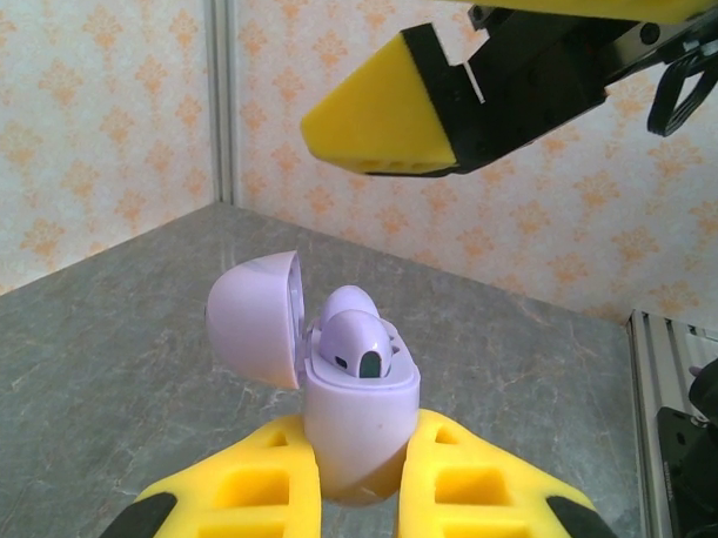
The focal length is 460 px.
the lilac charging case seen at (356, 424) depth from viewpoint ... 7 centimeters
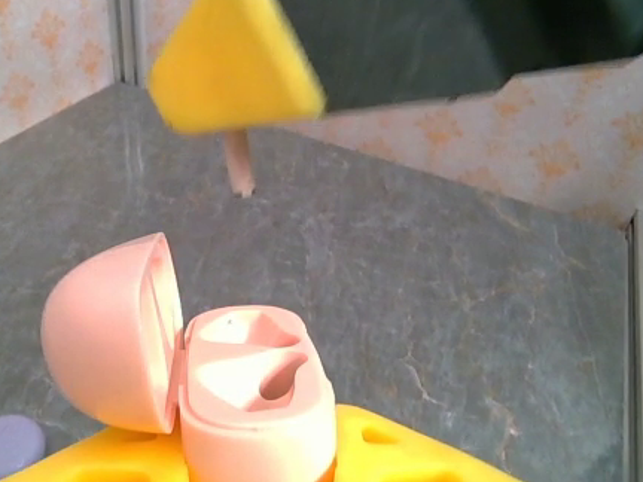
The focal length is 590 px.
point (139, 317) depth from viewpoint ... 6 centimeters
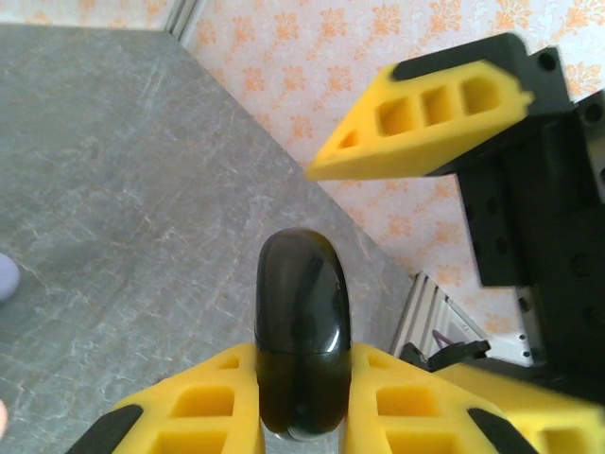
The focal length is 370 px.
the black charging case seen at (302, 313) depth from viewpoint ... 7 centimeters
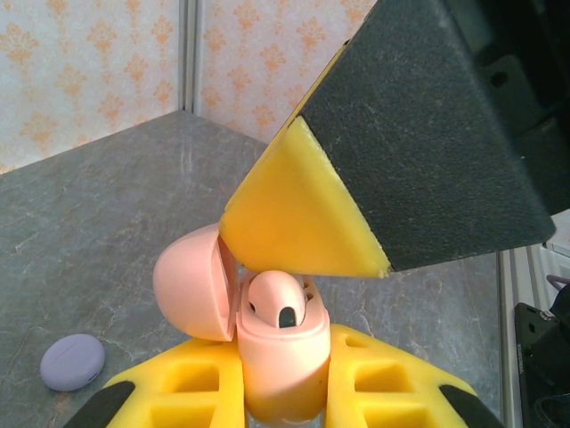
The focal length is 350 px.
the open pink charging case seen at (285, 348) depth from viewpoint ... 7 centimeters
